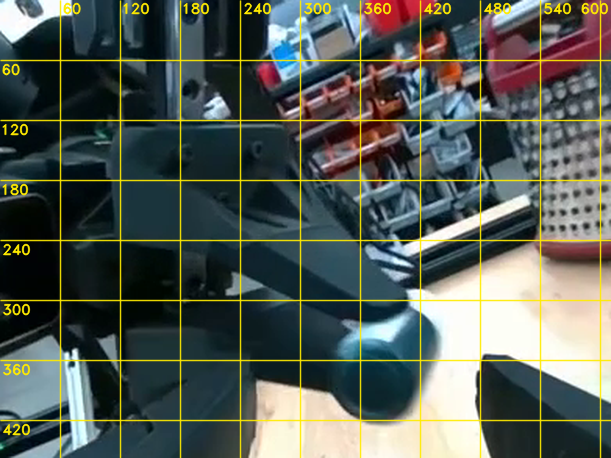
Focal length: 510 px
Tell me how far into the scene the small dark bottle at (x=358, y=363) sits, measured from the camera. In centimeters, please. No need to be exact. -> 10
